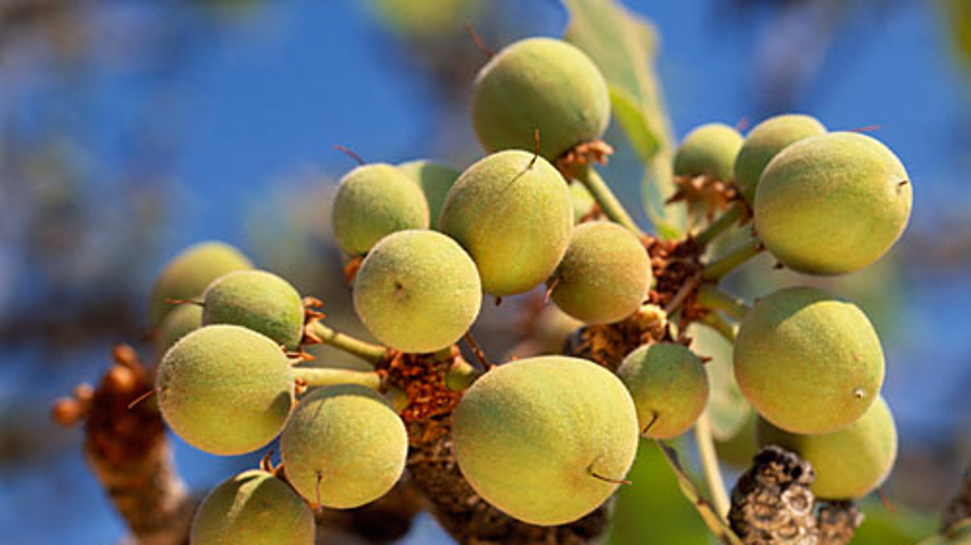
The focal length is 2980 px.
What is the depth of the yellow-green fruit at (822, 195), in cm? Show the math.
Opposite edges: (751, 204), (912, 204)
Physical size: about 3.0 cm
Size in the image = 912 - 751 = 161 px
Depth = focal length * physical size / size in the image = 2980 * 3.0 / 161 = 55.5 cm
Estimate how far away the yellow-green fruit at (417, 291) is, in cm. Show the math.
Opposite edges: (352, 291), (482, 291)
Physical size: about 2.3 cm
Size in the image = 482 - 352 = 130 px
Depth = focal length * physical size / size in the image = 2980 * 2.3 / 130 = 52.7 cm
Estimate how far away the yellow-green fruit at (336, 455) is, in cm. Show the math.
Opposite edges: (278, 447), (408, 447)
Physical size: about 2.3 cm
Size in the image = 408 - 278 = 130 px
Depth = focal length * physical size / size in the image = 2980 * 2.3 / 130 = 52.7 cm
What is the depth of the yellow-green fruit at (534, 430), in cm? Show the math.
Opposite edges: (452, 441), (639, 441)
Physical size: about 3.4 cm
Size in the image = 639 - 452 = 187 px
Depth = focal length * physical size / size in the image = 2980 * 3.4 / 187 = 54.2 cm
